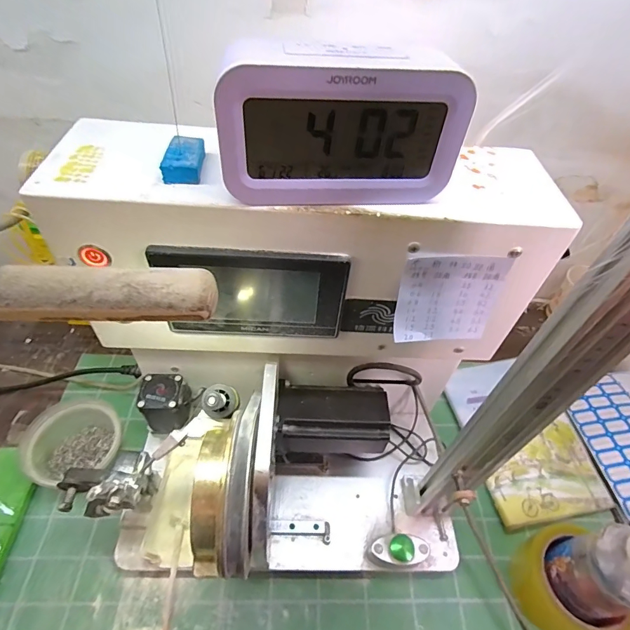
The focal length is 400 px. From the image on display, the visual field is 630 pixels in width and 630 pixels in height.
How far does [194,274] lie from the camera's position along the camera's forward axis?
184mm

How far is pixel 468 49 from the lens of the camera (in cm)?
42.5

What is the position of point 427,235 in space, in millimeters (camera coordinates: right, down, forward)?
(73, -52, 261)

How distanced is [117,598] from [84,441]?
0.564ft

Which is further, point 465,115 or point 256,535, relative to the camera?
point 256,535

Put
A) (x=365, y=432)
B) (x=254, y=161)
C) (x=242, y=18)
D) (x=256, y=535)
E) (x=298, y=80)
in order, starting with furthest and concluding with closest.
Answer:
(x=242, y=18)
(x=365, y=432)
(x=256, y=535)
(x=254, y=161)
(x=298, y=80)

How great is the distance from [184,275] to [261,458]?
0.507 ft

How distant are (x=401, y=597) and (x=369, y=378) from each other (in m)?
0.223

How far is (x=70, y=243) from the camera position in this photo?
0.265 metres

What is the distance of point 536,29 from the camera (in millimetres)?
415

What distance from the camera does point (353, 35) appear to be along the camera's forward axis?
0.419 m

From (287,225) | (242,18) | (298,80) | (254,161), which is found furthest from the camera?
(242,18)

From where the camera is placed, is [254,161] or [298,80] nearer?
[298,80]

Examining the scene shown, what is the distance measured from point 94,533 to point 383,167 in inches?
18.44

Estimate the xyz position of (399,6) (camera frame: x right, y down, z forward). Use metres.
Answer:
(0.085, -0.308, 0.400)

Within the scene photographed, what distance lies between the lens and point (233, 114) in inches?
8.05

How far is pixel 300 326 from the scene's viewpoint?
322 mm

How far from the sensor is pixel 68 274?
0.178 meters

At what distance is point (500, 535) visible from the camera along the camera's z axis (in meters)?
0.451

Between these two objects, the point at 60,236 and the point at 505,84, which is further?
the point at 505,84

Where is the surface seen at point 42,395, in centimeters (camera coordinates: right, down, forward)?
(-36.1, 10.7, 53.2)

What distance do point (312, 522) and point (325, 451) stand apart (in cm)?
8.1

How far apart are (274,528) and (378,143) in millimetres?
384
